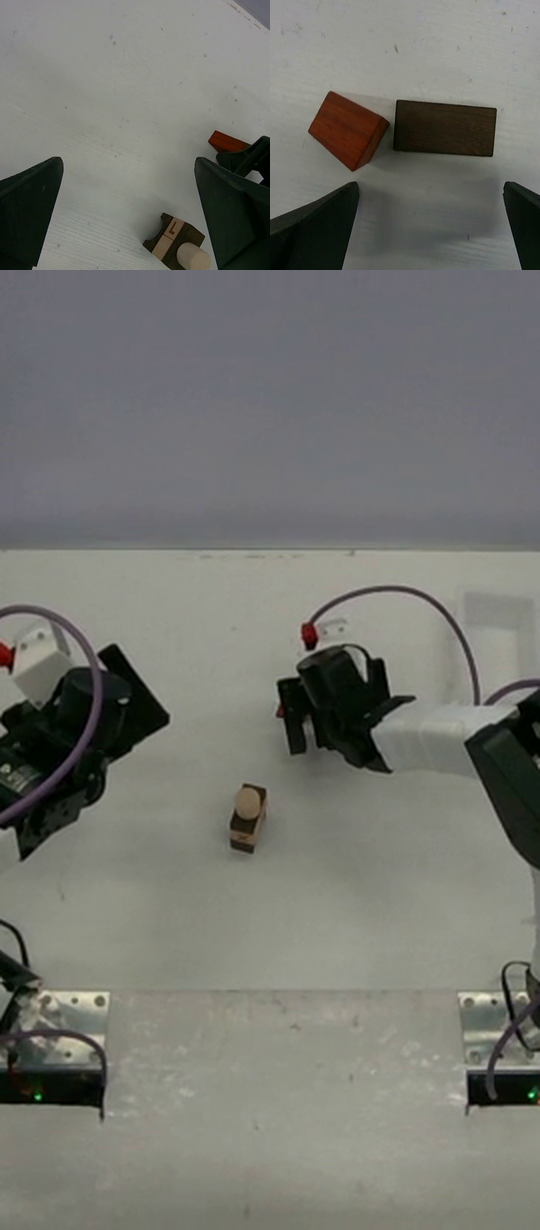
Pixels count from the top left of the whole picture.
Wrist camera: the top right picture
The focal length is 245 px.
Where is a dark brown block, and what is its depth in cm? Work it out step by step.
Location: (444, 128)
Edges: (394, 125), (494, 132)
Apparent span = √((494 − 394)² + (132 − 125)²) = 100 px
Physical span ≈ 5.9 cm
Depth = focal length × physical span ÷ apparent span = 245 × 5.9 ÷ 100 = 14.5 cm
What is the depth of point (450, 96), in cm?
15.3
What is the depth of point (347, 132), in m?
0.124
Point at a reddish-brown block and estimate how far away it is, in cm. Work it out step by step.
Location: (350, 129)
Edges: (333, 155), (360, 106)
Apparent span = √((360 − 333)² + (155 − 106)²) = 56 px
Physical span ≈ 2.9 cm
Depth = focal length × physical span ÷ apparent span = 245 × 2.9 ÷ 56 = 12.7 cm
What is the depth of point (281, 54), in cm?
13.9
